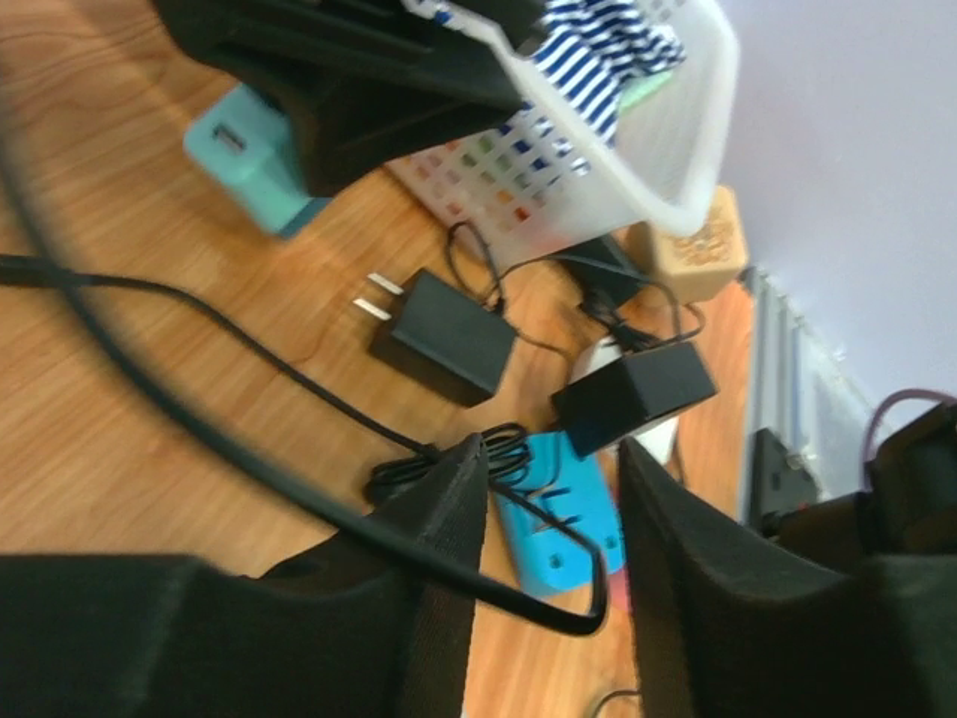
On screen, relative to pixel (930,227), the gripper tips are lower.
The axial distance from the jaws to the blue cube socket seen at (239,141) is 0.08 meters.
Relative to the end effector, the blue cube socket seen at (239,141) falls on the left.
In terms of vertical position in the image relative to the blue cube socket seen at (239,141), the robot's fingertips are further down.
